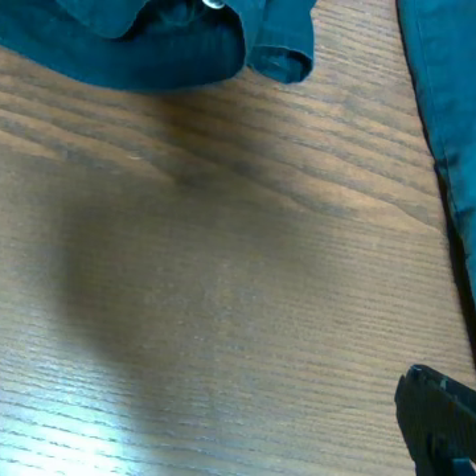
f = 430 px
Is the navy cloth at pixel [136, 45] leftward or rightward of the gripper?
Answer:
Left, no doubt.
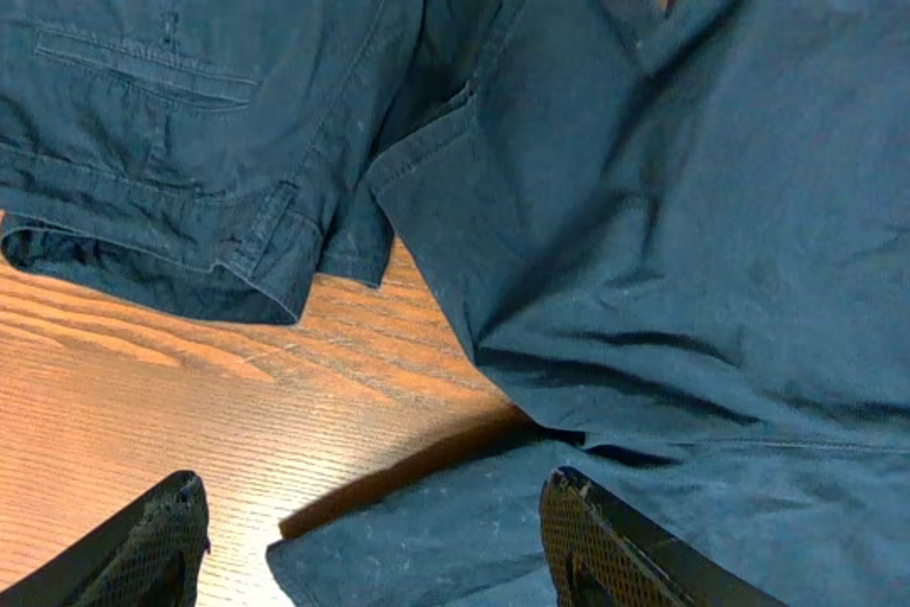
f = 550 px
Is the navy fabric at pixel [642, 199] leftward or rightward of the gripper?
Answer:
Right, no doubt.
